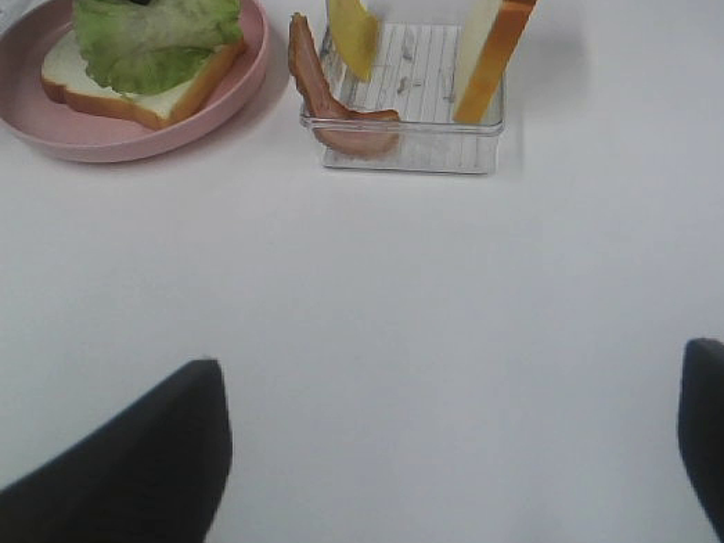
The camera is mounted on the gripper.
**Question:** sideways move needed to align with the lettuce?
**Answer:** Left by 20.1 cm.

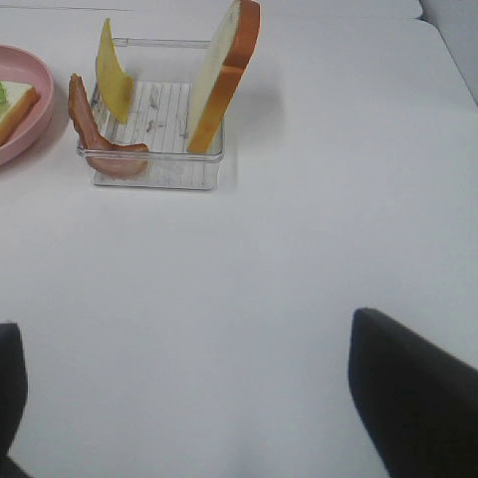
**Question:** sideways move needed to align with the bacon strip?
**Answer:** Left by 4.7 cm.

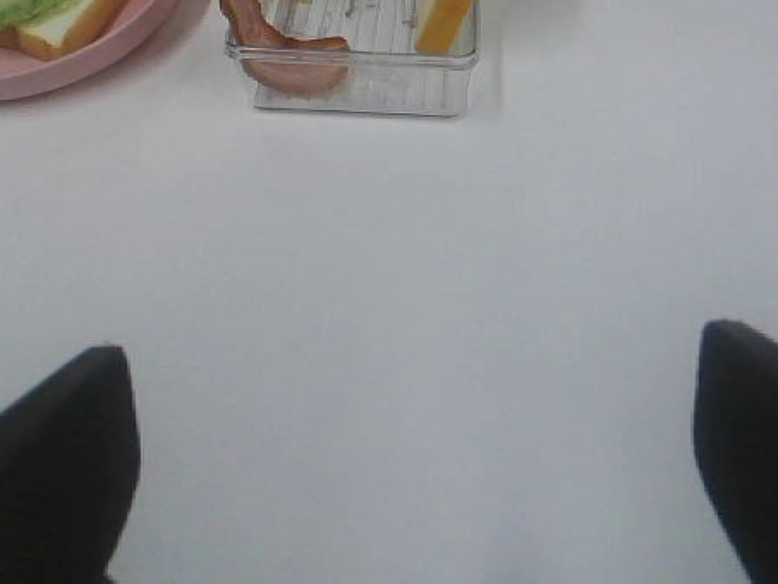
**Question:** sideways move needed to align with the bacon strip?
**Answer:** Left by 4.7 cm.

